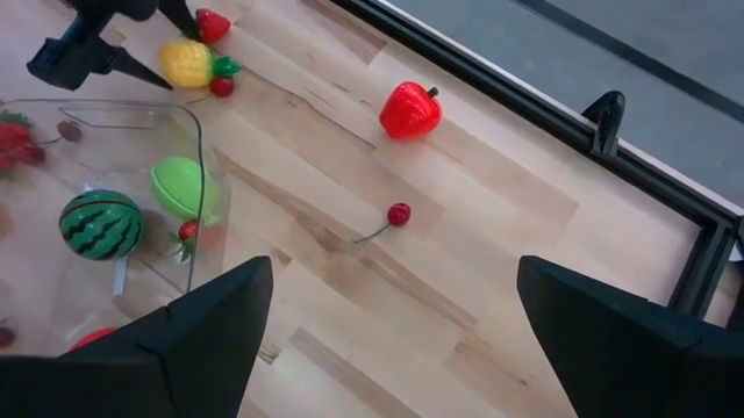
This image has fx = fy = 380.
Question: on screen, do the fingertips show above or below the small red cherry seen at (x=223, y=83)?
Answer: below

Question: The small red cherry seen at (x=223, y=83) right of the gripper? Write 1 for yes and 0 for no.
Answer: 0

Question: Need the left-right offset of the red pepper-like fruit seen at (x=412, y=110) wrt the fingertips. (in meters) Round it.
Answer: right: 0.03 meters

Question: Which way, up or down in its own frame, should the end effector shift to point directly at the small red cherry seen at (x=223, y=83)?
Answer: up

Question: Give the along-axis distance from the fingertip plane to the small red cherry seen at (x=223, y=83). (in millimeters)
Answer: ~333 millimeters

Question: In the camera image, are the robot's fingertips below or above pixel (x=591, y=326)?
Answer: above

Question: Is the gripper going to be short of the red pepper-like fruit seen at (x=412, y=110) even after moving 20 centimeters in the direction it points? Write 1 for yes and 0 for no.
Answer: 1

